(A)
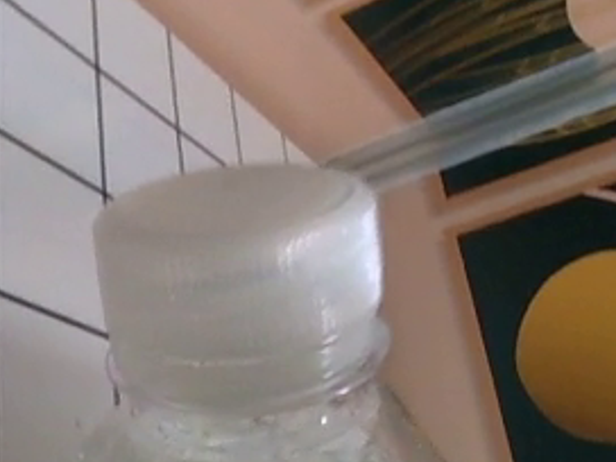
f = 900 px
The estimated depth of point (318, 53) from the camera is 83.5 centimeters.
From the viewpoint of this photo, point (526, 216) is 92.8 centimeters away.
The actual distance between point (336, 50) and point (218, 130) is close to 14.6 centimeters.
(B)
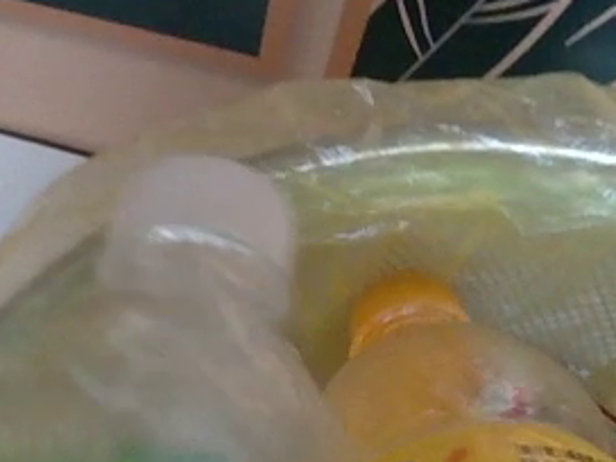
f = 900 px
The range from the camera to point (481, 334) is 19.1 centimeters.
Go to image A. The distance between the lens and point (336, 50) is 83.7 centimeters.
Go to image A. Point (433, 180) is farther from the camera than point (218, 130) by 22.1 centimeters.
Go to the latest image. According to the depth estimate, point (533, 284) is 22.5 centimeters from the camera.
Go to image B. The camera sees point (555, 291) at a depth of 22.6 centimeters.
